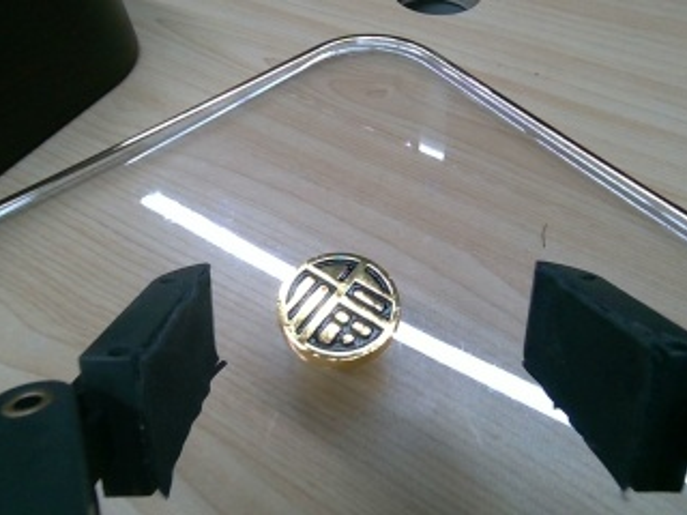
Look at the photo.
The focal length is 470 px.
Operator: Width across the round gold knob seen at (x=340, y=305), please. (Unit: m)
Robot: 0.031
Operator: How far from the camera would you say the round gold knob seen at (x=340, y=305) is? (Unit: m)
Robot: 0.124
